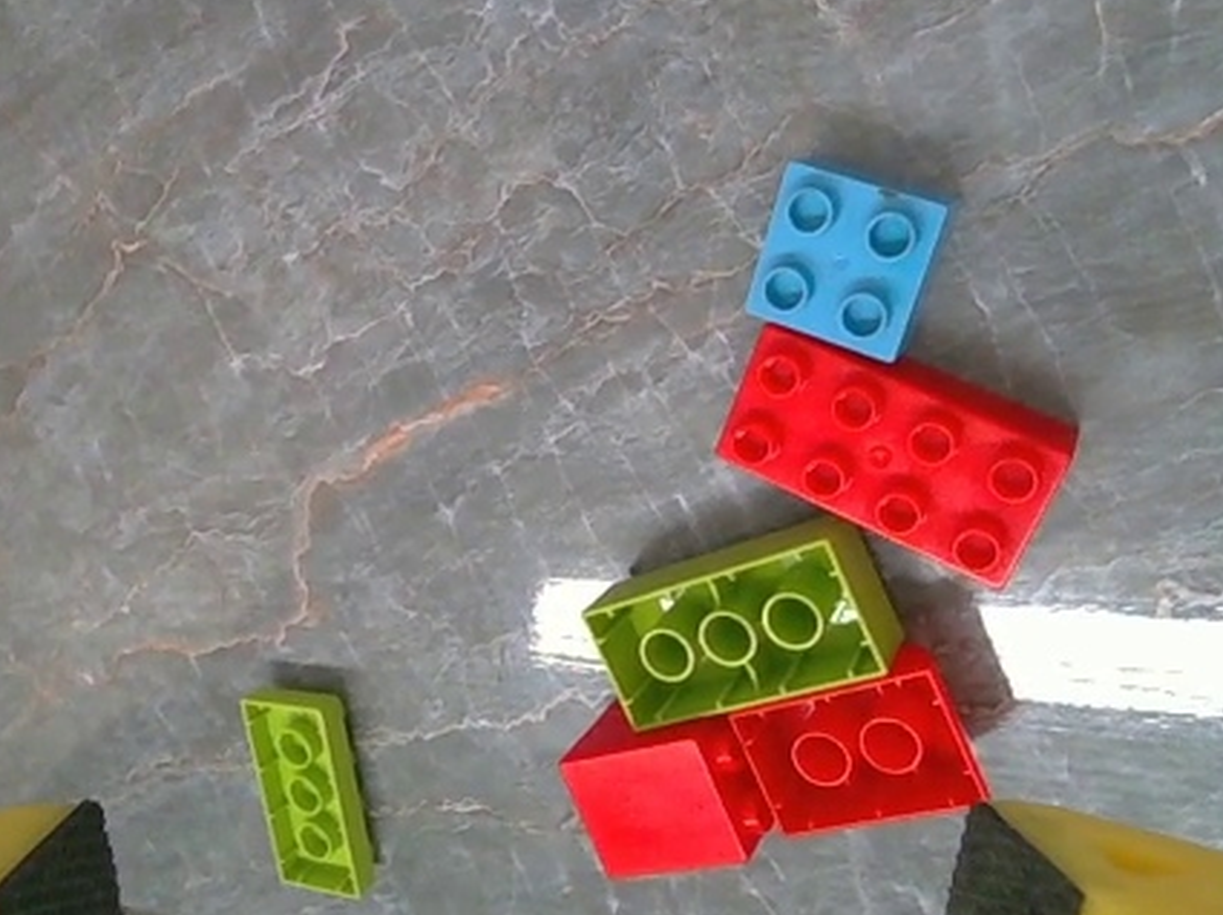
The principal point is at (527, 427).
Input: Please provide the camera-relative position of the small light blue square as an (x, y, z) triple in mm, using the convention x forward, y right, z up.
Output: (217, 63, 35)
